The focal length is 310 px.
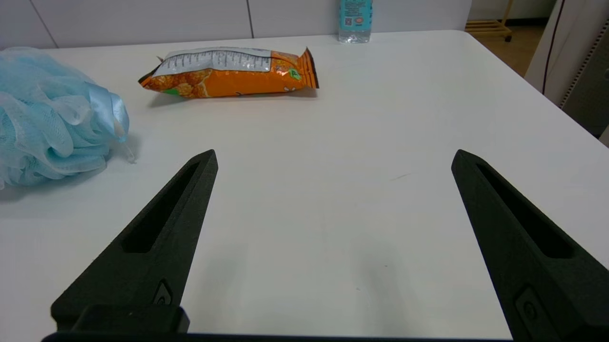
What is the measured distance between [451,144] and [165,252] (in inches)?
12.13

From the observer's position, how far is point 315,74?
399 mm

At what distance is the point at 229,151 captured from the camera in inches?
12.69

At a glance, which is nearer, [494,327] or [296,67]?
[494,327]

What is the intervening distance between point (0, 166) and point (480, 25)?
121.60 inches

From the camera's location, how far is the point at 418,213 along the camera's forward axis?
0.253 m

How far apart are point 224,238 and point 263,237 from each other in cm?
3.1

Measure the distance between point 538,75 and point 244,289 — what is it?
4.436 feet

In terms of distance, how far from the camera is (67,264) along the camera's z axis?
224 mm

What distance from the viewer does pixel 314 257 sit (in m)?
0.226

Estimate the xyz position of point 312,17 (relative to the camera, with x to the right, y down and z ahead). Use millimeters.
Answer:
(14, -287, 564)

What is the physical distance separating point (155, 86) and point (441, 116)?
13.73 inches

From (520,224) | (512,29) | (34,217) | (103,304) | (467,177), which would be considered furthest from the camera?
(512,29)

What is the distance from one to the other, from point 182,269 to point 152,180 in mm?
227

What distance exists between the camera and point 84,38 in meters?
0.566

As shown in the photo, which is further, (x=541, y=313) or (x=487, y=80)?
(x=487, y=80)

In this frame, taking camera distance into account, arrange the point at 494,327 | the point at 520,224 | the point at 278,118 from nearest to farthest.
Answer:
the point at 520,224
the point at 494,327
the point at 278,118

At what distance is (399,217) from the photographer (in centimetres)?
25.1

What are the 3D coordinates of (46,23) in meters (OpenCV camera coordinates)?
(-0.462, -0.268, 0.547)

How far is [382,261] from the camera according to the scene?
0.726ft

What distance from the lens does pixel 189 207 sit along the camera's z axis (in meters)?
0.098

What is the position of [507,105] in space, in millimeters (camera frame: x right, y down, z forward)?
(248, -83, 374)

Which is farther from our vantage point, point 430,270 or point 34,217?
point 34,217
